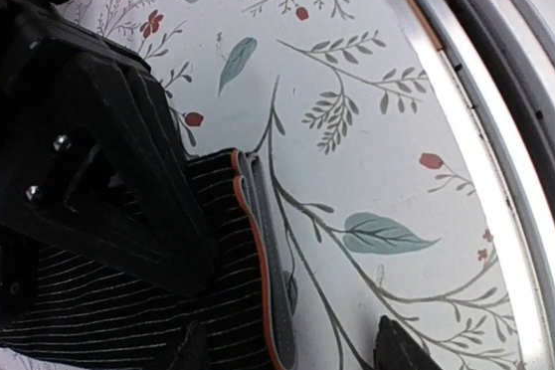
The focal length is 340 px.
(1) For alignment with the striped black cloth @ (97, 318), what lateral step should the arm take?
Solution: Around 0.097 m to the left.
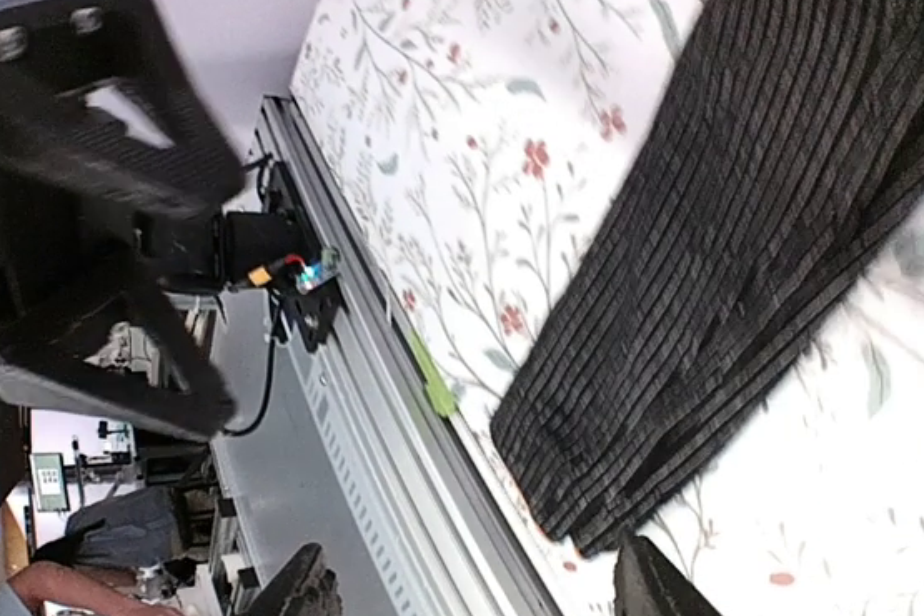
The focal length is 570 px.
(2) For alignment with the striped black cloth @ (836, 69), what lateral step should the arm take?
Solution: Around 0.107 m to the right.
